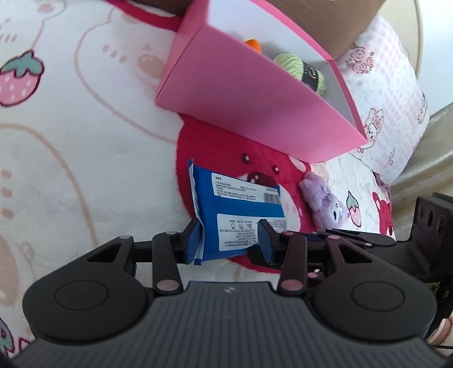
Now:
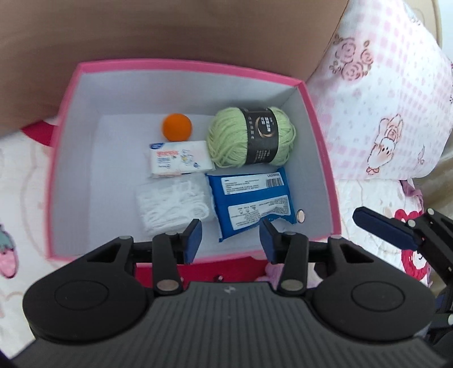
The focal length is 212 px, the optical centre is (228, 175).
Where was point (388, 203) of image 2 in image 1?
[368, 182]
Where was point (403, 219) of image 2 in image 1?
[377, 202]
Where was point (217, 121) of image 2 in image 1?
[285, 55]
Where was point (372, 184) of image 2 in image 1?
[358, 162]
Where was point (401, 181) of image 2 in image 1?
[374, 173]
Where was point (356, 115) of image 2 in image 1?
[358, 96]
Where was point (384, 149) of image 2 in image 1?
[370, 132]
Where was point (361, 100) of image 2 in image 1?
[361, 88]
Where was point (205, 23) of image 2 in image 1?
out of view
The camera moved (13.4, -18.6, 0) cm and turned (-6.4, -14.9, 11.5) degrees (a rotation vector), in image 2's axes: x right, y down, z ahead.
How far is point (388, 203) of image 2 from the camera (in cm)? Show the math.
In image 1: (368, 182)
Lens distortion: too large to triangulate
Depth by eye ≈ 38.3 cm
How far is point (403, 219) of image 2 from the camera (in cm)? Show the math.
In image 1: (377, 202)
Lens distortion: too large to triangulate
Depth by eye ≈ 38.4 cm
